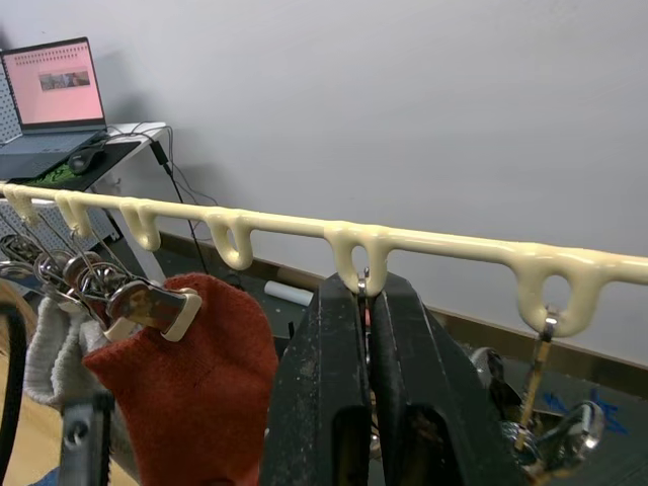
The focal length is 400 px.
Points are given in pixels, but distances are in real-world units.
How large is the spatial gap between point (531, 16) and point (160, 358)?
2.428 feet

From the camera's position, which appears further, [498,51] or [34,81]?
[34,81]

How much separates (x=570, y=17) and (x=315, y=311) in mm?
735

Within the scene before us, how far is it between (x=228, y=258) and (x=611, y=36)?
739 mm

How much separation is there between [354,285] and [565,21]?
0.725 meters

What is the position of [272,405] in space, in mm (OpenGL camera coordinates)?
(-8, -26, -61)

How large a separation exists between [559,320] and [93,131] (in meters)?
1.201

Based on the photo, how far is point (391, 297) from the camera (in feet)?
0.265

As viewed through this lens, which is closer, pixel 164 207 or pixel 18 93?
pixel 164 207

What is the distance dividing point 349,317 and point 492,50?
74.5cm

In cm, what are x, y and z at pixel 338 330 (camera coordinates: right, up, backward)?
(0.2, -1.6, -7.1)

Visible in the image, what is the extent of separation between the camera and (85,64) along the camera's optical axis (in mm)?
1004

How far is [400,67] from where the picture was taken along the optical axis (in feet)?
2.486

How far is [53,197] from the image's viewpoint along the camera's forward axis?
0.120 metres

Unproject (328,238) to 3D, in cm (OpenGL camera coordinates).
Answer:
(0.1, 0.0, -8.8)

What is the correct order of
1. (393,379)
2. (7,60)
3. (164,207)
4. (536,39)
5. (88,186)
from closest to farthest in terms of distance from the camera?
(393,379) < (164,207) < (536,39) < (88,186) < (7,60)

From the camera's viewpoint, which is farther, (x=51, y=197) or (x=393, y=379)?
(x=51, y=197)

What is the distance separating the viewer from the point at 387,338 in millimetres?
72

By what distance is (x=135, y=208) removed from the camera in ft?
0.355

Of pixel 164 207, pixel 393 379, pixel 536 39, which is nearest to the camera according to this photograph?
pixel 393 379

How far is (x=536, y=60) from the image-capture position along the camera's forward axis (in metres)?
0.656

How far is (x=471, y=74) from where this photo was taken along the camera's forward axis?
71.3 cm

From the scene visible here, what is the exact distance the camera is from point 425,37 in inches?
27.89
